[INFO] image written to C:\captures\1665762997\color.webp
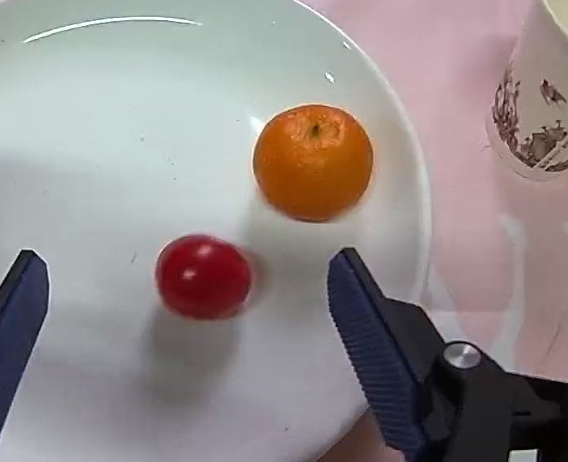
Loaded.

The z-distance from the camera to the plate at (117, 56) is 22.6 centimetres.
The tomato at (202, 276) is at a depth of 16.0 centimetres.
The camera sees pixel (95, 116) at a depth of 21.6 centimetres.
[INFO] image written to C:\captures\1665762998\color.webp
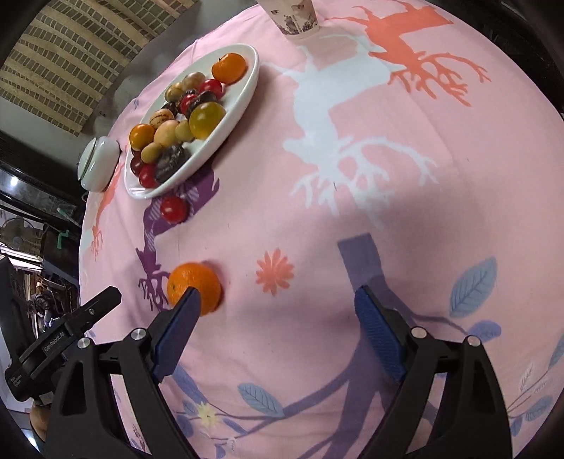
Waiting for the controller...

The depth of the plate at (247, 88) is 17.1 centimetres.
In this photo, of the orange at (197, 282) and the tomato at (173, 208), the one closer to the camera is the orange.
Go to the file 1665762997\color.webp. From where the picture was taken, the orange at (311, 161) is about 17.5 centimetres away.
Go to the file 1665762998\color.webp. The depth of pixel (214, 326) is 17.2 centimetres.
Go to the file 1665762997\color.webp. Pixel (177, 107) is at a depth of 22.0 centimetres.
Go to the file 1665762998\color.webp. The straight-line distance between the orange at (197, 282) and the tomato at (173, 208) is 9.0 centimetres.
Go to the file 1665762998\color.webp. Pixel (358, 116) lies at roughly 14.8 centimetres from the camera.
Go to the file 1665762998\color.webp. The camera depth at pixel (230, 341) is 16.3 centimetres.
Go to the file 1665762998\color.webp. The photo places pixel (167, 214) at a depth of 20.3 centimetres.
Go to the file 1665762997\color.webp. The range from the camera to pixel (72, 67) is 22.3 centimetres.
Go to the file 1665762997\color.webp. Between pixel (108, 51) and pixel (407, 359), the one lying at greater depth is pixel (108, 51).
